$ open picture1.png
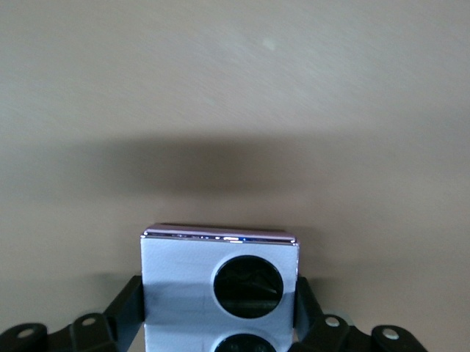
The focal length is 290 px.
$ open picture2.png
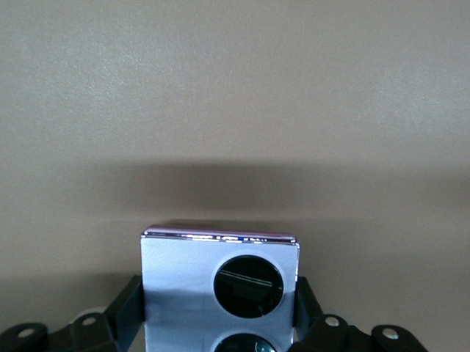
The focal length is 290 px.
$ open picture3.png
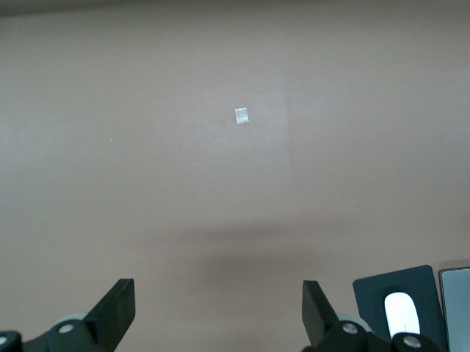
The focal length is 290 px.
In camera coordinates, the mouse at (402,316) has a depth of 561 mm.
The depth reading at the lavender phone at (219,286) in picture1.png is 131 mm.
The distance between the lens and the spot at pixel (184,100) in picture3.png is 580 mm.
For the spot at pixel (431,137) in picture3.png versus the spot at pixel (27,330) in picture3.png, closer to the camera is the spot at pixel (431,137) in picture3.png.
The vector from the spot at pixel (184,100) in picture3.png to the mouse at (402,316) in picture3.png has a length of 614 mm.
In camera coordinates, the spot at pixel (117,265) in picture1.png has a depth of 146 mm.
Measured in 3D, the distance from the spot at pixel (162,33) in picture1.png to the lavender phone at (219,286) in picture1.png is 115 mm.
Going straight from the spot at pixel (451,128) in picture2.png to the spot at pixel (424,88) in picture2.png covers 35 mm.
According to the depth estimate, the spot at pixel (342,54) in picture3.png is 553 mm from the camera.
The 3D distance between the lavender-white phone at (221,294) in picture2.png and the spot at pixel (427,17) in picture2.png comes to 199 mm.
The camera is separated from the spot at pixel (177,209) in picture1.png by 139 mm.
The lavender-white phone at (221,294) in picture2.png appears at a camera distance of 132 mm.
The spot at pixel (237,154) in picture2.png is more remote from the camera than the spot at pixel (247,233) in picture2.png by 26 mm.
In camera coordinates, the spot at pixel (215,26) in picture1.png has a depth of 121 mm.
